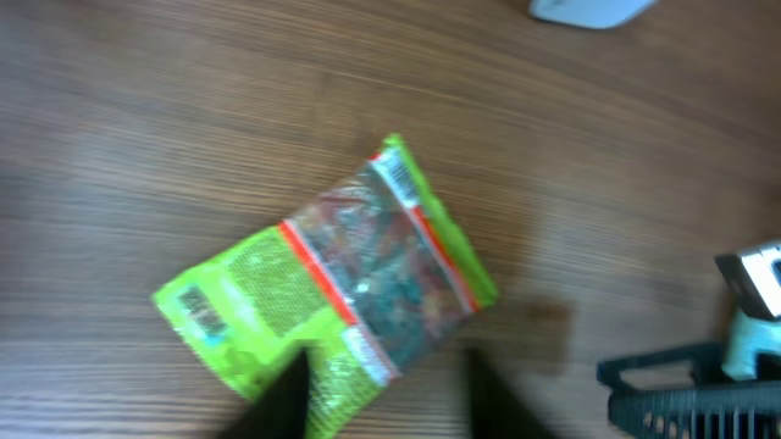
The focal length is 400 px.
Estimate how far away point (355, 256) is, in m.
0.252
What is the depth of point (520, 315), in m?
0.313
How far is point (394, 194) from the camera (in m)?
0.252
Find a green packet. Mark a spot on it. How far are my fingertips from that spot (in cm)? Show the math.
Where the fingertips would meet: pixel (388, 360), depth ≈ 9.5 cm
Green packet: pixel (356, 281), depth ≈ 25.3 cm
Forward = object depth − fingertip depth = 25.3 − 9.5 = 15.8 cm
Right of the fingertips ≈ -2.2 cm
Down from the fingertips ≈ 0.5 cm
Distance = √(forward² + right² + down²) = √(15.8² + (-2.2)² + 0.5²) = 16.0 cm
